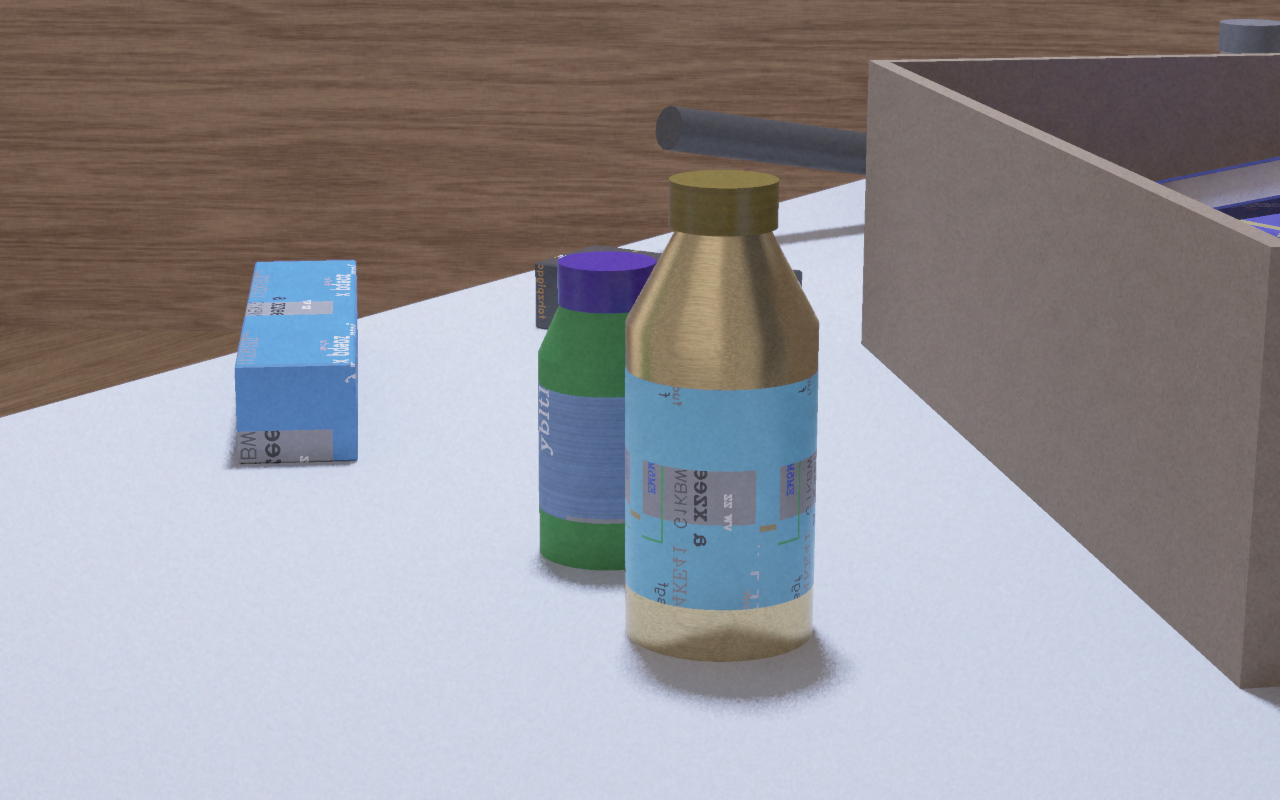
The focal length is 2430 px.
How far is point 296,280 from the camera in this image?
3.212ft

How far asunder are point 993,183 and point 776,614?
0.235 metres

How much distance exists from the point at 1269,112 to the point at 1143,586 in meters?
0.377

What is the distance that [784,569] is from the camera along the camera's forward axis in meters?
0.666

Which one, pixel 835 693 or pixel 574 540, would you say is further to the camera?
pixel 574 540

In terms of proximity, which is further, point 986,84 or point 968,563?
point 986,84

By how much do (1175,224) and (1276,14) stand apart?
3.919 metres

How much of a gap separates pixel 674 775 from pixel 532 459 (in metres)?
0.280

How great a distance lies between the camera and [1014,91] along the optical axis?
1005 mm

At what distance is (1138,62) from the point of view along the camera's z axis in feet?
3.317

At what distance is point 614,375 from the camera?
726 millimetres

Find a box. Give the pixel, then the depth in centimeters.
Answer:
(299, 364), 84.4 centimeters

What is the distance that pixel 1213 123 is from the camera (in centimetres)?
102.3

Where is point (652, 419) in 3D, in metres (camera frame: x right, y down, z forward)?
(0.003, 0.005, 0.657)

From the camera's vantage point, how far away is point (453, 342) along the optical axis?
1030 millimetres

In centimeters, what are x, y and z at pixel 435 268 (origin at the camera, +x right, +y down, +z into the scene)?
(-38.7, -24.9, 460.1)

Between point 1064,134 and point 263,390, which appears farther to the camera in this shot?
point 1064,134

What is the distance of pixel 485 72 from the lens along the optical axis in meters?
4.502
